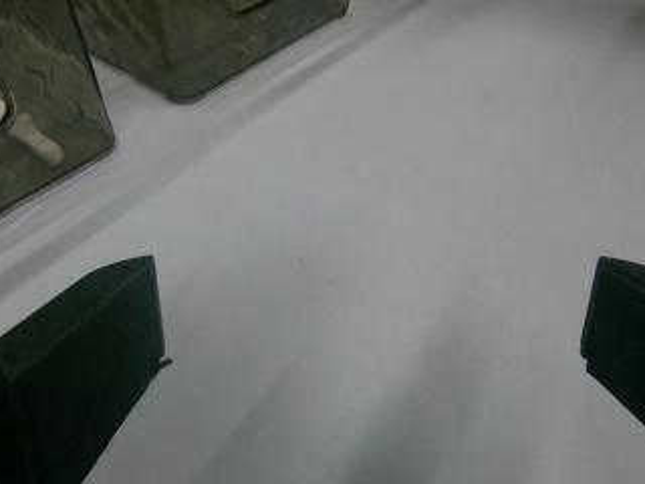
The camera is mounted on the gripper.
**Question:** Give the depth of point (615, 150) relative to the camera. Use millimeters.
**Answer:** It's about 229 millimeters away.

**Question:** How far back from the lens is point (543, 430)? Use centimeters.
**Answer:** Point (543, 430) sits about 13.3 centimeters away.

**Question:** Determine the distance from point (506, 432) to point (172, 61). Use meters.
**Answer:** It's about 0.197 meters.

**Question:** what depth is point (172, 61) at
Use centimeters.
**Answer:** 19.6 centimeters or so.

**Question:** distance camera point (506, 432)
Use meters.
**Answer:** 0.132 meters.

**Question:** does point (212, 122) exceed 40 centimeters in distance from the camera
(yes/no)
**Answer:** no

